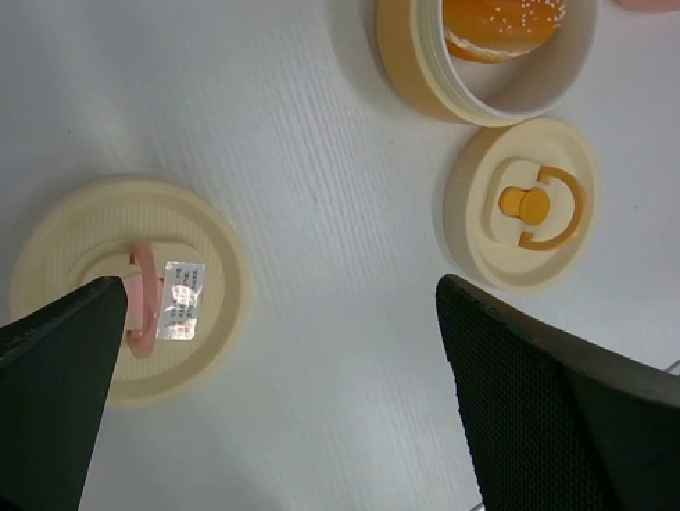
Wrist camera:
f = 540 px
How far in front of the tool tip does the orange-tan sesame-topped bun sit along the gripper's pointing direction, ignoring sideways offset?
Around 6.7 in forward.

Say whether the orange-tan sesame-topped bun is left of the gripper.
No.

